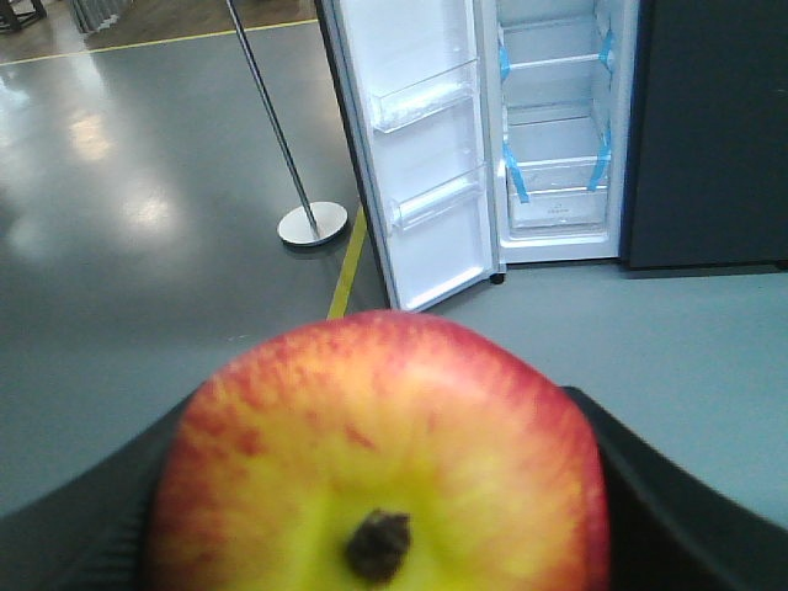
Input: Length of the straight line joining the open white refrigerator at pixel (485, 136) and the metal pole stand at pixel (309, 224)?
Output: 36.7 inches
